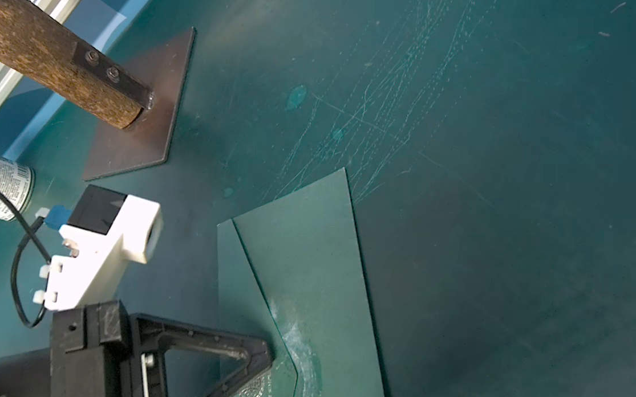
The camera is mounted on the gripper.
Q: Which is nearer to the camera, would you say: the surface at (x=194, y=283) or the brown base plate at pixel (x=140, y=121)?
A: Weighing the surface at (x=194, y=283) against the brown base plate at pixel (x=140, y=121) for camera distance, the nearer is the surface at (x=194, y=283).
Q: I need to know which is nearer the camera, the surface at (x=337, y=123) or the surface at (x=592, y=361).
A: Looking at the surface at (x=337, y=123) and the surface at (x=592, y=361), what sits nearer the lens is the surface at (x=592, y=361).
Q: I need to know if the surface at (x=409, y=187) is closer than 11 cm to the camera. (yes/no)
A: No
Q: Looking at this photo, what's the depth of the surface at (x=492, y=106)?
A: The z-distance from the camera to the surface at (x=492, y=106) is 22.4 cm.
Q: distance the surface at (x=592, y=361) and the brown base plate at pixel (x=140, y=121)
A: The brown base plate at pixel (x=140, y=121) lies at a distance from the surface at (x=592, y=361) of about 41.1 cm.
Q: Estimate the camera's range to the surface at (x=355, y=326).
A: The camera sees the surface at (x=355, y=326) at a depth of 21.6 cm.
